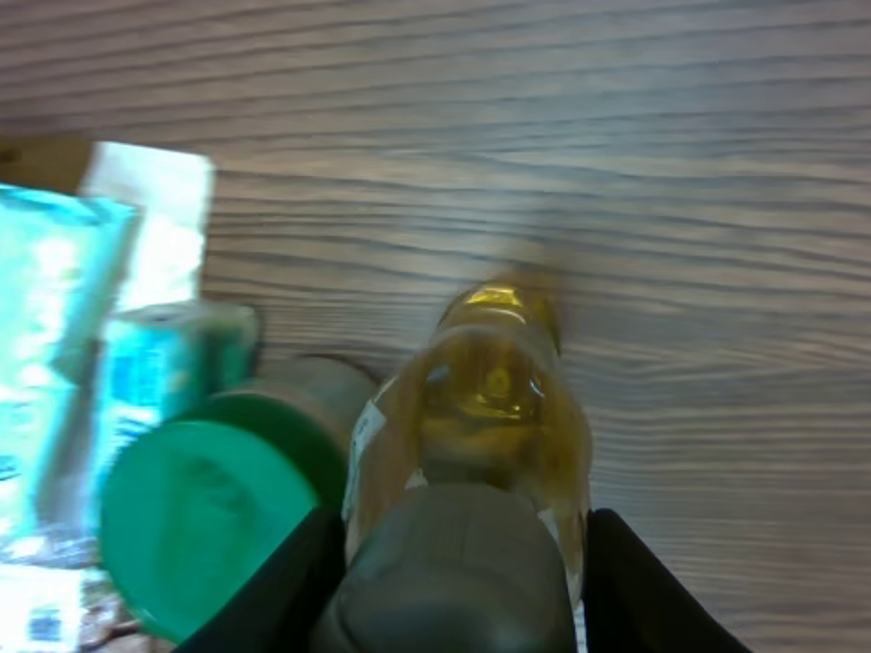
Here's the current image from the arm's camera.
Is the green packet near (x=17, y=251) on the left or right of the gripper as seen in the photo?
Left, that's it.
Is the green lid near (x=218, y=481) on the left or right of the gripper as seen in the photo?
Left, that's it.
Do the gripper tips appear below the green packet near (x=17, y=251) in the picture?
Yes.
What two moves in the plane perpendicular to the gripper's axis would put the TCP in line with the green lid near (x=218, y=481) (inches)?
You'd move 2.7in to the left and 1.1in down.
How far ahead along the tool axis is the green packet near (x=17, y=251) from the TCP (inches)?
Around 4.7in to go.
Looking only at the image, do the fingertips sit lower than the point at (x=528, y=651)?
No.
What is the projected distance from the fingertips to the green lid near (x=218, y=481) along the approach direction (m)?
Roughly 0.047m ahead of the tips.
